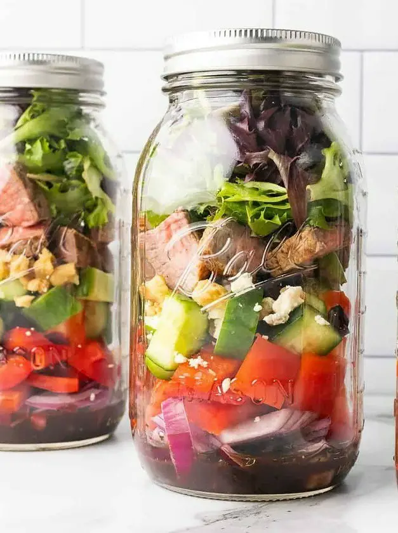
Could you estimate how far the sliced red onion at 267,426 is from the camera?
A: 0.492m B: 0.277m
A
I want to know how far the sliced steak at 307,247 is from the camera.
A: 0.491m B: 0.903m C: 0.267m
A
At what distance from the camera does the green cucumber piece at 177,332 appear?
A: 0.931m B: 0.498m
B
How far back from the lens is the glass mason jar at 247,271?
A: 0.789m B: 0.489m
B
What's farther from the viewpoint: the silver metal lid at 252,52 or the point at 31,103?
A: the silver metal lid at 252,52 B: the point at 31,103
B
